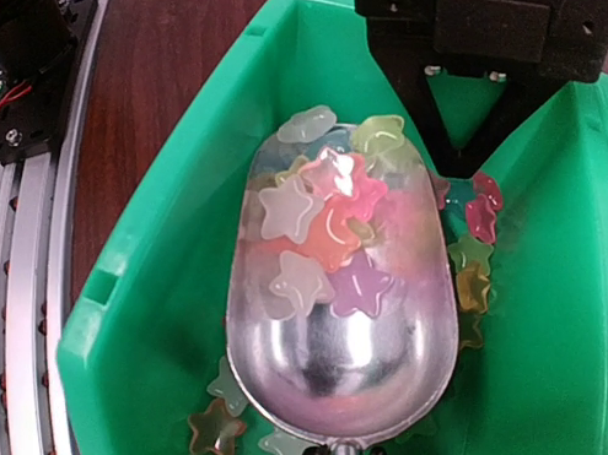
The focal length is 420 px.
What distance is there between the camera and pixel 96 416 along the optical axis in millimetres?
75

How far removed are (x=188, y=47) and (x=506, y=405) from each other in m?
0.307

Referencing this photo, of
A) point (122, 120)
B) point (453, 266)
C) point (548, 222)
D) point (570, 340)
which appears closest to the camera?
point (570, 340)

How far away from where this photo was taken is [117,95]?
269 millimetres

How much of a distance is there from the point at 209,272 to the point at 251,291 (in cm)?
2.8

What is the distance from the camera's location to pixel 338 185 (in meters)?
0.114

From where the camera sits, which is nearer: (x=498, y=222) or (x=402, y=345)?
(x=402, y=345)

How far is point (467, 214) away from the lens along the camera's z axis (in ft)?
0.538

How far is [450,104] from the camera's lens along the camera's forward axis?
148 mm

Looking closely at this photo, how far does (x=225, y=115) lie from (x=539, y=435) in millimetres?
119

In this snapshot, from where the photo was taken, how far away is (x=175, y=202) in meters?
0.091

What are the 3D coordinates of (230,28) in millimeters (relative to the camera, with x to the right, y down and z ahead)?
(-61, -158, 304)

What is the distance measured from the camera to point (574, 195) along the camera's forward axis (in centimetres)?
10.5

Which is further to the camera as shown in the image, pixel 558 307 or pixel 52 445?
pixel 52 445

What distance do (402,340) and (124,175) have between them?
20.1 cm

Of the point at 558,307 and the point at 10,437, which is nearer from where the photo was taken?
the point at 558,307

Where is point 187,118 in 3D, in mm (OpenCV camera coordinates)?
(-30, -28, 103)

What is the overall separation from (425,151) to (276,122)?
66mm

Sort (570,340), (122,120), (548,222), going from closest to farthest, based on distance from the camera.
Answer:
(570,340), (548,222), (122,120)

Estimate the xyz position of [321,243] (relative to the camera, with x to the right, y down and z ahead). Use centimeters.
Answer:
(0.4, 0.4, 10.5)

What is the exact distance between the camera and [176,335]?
107mm

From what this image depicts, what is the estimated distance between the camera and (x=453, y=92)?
0.143 metres

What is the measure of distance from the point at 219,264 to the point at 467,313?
0.096 metres
